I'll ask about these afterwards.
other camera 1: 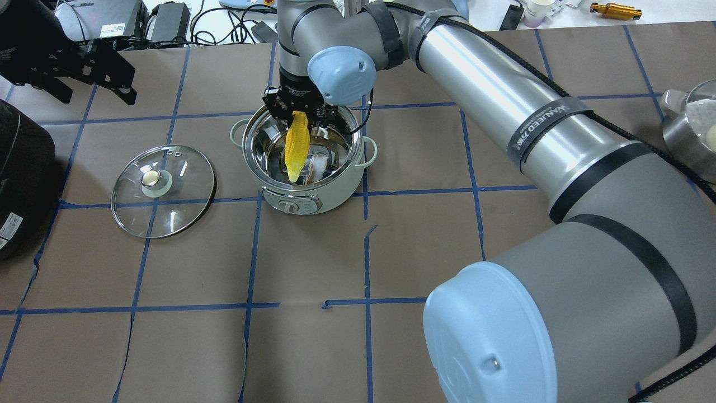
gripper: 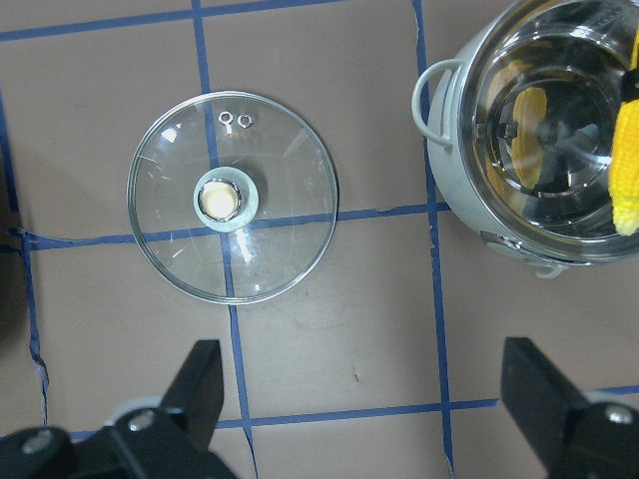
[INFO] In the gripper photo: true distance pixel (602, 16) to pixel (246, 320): 45.6 cm
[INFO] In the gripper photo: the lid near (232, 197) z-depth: 46.2 cm
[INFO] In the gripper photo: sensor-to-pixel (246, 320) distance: 54.5 cm
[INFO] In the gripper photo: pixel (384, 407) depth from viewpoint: 55.4 cm
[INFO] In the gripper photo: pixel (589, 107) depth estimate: 45.1 cm
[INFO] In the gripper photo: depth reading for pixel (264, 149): 52.3 cm
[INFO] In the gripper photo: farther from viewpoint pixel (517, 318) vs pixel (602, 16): pixel (517, 318)
